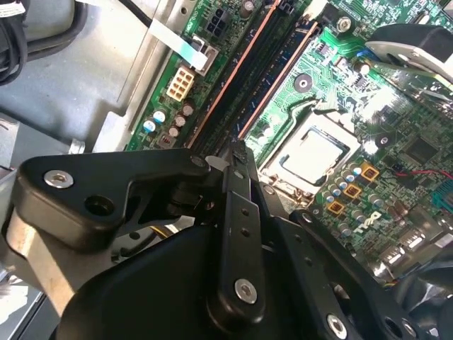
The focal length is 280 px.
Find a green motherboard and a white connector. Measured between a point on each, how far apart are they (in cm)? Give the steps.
Green motherboard: pixel (396, 163), depth ≈ 20.8 cm
White connector: pixel (180, 83), depth ≈ 17.0 cm
Gap across the image ≈ 16.3 cm
Depth gap = 20.8 − 17.0 = 3.8 cm
Total distance = √(gap across the image² + depth gap²) = √(16.3² + 3.8²) = 16.7 cm
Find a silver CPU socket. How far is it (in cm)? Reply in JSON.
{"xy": [314, 153], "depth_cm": 20.0}
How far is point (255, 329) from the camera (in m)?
0.06
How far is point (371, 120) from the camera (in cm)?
19.3
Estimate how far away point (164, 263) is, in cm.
6.8
